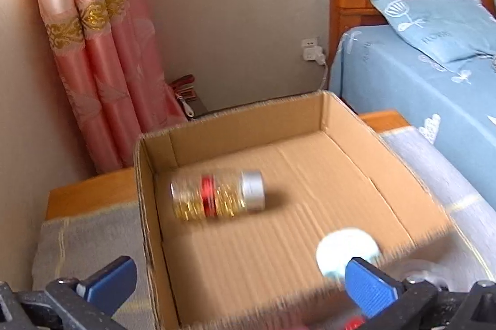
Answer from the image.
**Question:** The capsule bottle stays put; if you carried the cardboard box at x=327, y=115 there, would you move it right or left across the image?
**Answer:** Left

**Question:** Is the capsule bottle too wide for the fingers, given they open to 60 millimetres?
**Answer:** No

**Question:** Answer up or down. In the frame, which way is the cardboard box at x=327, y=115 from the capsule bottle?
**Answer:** Up

